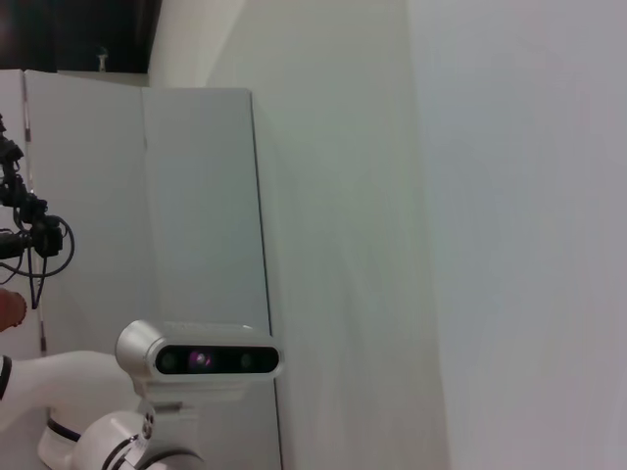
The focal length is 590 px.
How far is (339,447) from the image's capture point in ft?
4.869

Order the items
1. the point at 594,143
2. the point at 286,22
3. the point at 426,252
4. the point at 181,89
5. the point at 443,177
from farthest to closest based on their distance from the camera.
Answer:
the point at 181,89 → the point at 286,22 → the point at 426,252 → the point at 443,177 → the point at 594,143

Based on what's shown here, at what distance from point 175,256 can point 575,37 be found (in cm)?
148.7

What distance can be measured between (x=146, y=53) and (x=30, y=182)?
3.194m

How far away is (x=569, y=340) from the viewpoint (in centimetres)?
58.1

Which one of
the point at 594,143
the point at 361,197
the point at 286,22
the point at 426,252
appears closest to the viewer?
the point at 594,143

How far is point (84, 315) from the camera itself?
5.750 ft

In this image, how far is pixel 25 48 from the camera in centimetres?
440.9

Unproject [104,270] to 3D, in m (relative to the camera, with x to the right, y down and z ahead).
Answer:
(-0.643, 0.101, 1.779)

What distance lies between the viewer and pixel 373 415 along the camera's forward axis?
1.296 meters

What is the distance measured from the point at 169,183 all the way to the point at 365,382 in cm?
92.6

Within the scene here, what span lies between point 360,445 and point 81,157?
1150 millimetres

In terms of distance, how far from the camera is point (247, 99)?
1.956m

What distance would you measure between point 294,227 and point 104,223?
0.585 metres

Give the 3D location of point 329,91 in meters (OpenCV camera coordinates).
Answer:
(0.022, -0.343, 1.402)

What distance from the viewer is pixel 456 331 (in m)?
0.763

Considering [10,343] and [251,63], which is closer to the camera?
[10,343]

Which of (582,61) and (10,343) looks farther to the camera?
(10,343)

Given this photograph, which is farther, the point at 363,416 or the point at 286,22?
the point at 286,22

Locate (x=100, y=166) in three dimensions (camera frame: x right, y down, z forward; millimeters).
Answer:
(-661, -211, 1796)

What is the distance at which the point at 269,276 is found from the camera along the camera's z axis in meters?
1.906

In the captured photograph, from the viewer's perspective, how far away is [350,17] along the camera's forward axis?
128.1 cm

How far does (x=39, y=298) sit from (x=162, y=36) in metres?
2.362
